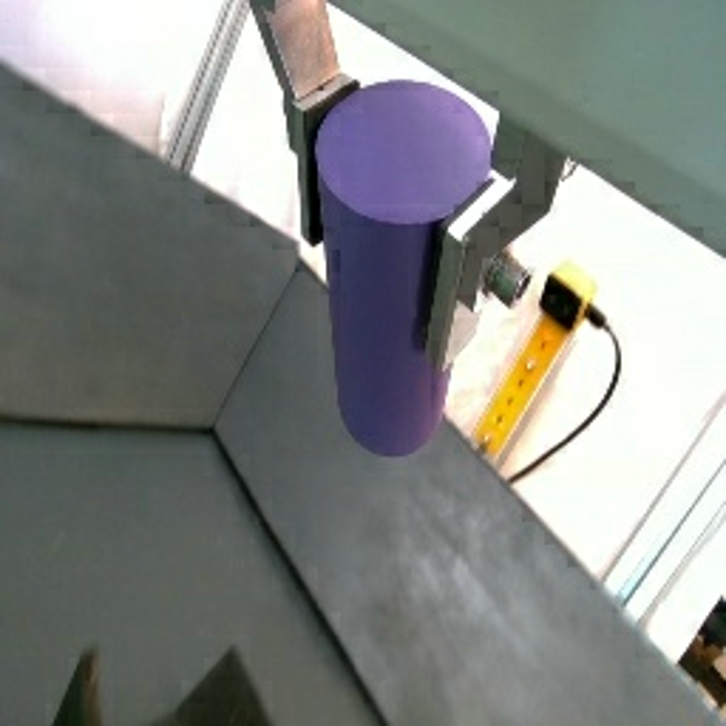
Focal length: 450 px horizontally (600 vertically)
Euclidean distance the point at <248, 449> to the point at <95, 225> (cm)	21.2
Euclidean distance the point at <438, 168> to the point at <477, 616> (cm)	34.2
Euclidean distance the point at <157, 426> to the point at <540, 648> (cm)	37.6
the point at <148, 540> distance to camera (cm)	33.8
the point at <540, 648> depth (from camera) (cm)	36.9
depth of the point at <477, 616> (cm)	38.1
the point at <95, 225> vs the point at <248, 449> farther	point at <248, 449>
